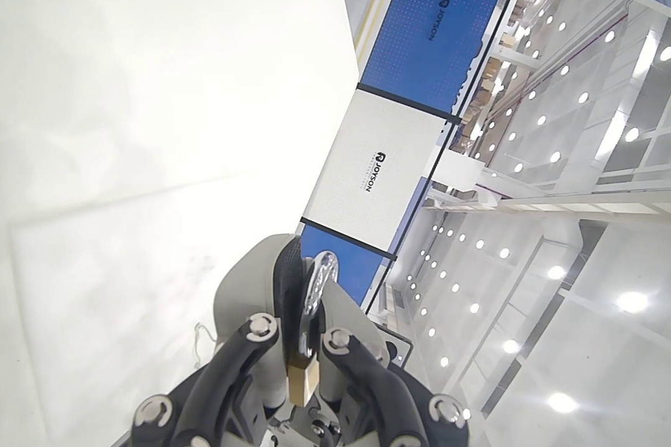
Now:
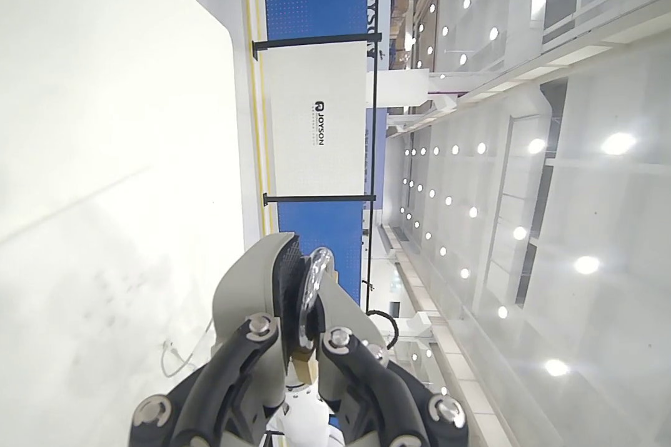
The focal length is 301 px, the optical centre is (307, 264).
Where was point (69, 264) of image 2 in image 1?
[176, 230]
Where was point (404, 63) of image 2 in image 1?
[464, 149]
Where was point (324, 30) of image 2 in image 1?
[412, 95]
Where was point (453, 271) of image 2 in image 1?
[434, 355]
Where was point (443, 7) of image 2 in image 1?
[518, 115]
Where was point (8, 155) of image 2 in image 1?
[188, 121]
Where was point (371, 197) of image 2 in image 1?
[393, 256]
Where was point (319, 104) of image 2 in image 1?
[380, 155]
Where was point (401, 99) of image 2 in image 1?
[449, 178]
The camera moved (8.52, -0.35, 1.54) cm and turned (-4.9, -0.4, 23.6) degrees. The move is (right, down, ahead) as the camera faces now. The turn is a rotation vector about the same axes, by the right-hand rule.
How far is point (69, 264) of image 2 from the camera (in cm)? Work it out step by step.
Match in image 1: (176, 230)
Lens distortion: too large to triangulate
Depth ≈ 25.5 cm
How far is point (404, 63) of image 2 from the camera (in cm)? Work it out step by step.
Match in image 1: (464, 149)
Lens distortion: small
Corrected for the turn = (464, 149) rotated by (4.9, 0.4, -23.6) degrees = (406, 61)
Shift in x = 406 − 404 = 2 px, too small to triangulate
Depth ≈ 1159.7 cm
